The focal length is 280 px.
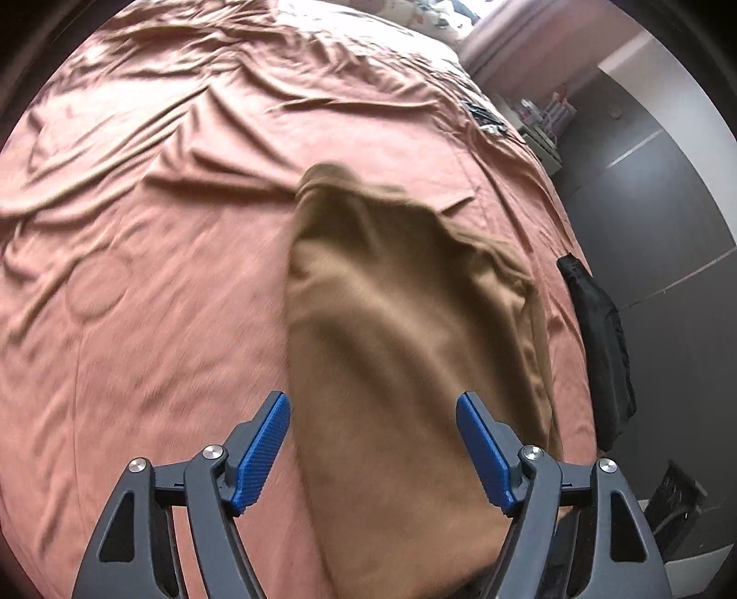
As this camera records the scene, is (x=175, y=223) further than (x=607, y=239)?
No

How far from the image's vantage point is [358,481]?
0.475ft

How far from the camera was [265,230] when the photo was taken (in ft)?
0.64

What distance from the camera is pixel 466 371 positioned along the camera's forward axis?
204 mm

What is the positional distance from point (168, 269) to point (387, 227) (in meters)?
0.16

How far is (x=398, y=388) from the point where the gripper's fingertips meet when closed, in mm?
48

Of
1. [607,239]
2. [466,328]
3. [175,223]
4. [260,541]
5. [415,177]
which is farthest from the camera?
[607,239]

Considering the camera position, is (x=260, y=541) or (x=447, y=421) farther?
(x=447, y=421)

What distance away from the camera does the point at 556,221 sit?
0.52 m

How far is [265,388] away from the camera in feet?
0.52

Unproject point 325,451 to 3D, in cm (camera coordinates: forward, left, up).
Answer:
(14.3, 2.4, -7.3)

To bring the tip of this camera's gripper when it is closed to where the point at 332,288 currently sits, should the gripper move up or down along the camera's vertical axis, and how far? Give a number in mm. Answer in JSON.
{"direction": "up", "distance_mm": 54}

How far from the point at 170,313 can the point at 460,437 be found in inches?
8.24

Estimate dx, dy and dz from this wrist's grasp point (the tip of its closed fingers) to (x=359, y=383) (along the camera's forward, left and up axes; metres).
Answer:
(0.032, 0.006, -0.003)

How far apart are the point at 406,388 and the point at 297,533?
11.7cm

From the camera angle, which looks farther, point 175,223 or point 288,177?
point 288,177

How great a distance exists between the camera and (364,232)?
7.68 inches

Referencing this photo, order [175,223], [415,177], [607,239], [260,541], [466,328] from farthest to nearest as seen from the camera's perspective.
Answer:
[607,239], [415,177], [466,328], [175,223], [260,541]

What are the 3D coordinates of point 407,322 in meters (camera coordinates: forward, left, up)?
(0.192, -0.026, -0.002)

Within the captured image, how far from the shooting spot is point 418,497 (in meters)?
0.16

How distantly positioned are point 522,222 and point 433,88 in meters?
0.32

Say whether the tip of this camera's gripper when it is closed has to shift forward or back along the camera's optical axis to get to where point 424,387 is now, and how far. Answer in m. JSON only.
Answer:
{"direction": "forward", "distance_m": 0.052}

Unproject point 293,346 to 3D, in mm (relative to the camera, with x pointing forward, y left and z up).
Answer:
(154, 42, -15)

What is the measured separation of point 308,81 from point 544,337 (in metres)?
0.47

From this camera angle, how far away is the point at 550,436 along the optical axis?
0.787ft

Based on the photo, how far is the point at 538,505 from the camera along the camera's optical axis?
0.163 feet

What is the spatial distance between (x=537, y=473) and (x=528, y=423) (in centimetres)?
19.1
